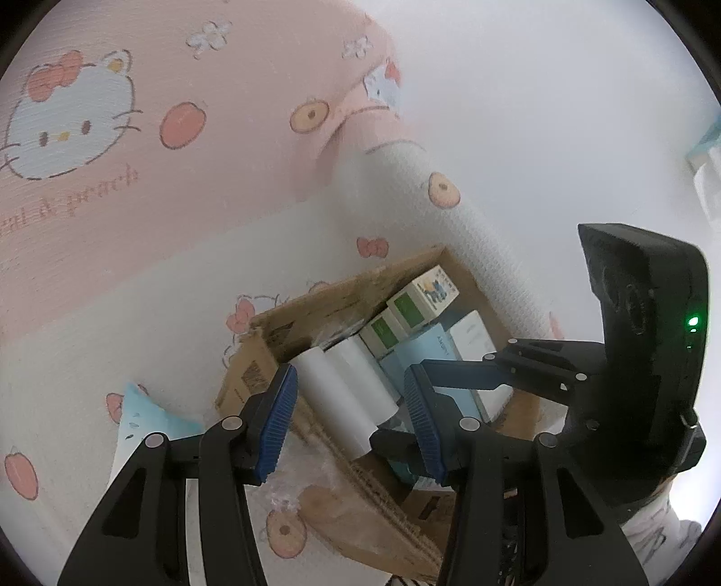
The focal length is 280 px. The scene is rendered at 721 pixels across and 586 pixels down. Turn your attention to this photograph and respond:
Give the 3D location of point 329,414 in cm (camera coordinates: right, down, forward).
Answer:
(-2.1, 9.2, 21.1)

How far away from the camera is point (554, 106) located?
0.938ft

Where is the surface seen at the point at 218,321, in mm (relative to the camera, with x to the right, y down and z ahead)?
(-177, 27, 324)

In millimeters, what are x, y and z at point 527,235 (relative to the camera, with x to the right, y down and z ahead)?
(260, -99, 356)

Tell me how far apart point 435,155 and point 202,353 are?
44.5 centimetres

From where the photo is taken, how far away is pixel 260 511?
222 mm

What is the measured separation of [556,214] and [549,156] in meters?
0.102

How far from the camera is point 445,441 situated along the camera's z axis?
0.071 meters

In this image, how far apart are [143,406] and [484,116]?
0.617 metres

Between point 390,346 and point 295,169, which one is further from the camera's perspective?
point 295,169

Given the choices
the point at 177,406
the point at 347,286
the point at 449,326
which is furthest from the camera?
the point at 449,326

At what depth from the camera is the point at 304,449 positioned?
5.60 inches

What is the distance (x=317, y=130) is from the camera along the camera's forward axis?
406 millimetres

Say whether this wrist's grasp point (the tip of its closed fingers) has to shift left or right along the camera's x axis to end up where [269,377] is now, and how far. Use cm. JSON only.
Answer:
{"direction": "left", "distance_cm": 4.7}

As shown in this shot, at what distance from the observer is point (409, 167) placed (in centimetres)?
36.7

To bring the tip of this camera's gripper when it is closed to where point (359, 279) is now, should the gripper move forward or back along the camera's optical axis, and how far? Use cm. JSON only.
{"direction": "forward", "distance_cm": 8.5}

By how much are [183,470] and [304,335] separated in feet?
0.510

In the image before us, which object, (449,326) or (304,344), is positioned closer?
(304,344)

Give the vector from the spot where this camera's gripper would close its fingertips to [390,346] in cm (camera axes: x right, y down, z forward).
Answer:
(4.3, 2.2, 20.9)

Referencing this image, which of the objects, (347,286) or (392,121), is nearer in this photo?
(347,286)

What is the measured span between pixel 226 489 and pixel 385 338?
300mm

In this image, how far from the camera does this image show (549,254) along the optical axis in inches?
13.53

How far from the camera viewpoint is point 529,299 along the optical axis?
1.137 feet

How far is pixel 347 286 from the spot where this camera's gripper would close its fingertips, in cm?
8.9

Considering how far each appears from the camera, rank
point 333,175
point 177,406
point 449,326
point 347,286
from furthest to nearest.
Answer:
point 333,175
point 449,326
point 177,406
point 347,286

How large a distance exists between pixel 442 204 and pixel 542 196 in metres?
0.178

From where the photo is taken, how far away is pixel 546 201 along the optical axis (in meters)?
0.343
